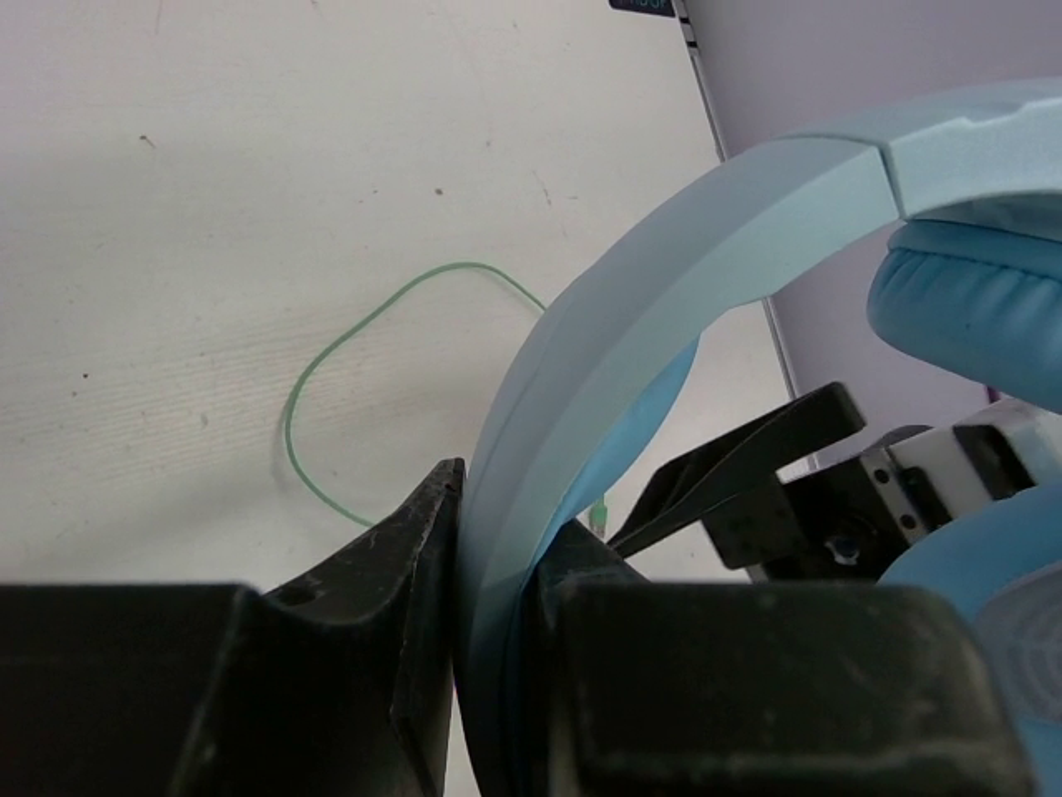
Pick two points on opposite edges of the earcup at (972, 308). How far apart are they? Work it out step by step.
Physical size: about 2.4 cm
Endpoints: (960, 375), (988, 228)
Size in the image = sqrt((988 - 960)^2 + (375 - 228)^2) = 150 px
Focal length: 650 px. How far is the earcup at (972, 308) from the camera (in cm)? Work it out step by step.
Distance = focal length * physical size / size in the image = 650 * 2.4 / 150 = 10.4 cm
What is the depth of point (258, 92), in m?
0.45
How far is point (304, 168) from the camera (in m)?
0.46
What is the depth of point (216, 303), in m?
0.41
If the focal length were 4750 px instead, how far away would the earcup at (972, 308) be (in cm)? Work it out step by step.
Distance = focal length * physical size / size in the image = 4750 * 2.4 / 150 = 76.0 cm
